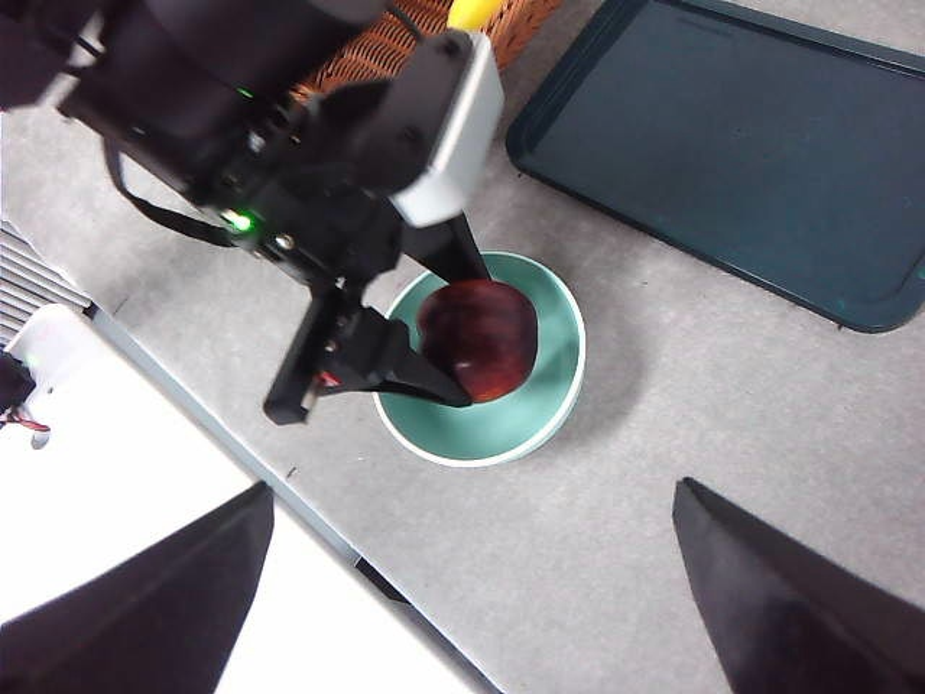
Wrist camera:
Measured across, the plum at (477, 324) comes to 5.7 cm.
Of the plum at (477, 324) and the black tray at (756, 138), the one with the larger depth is the black tray.
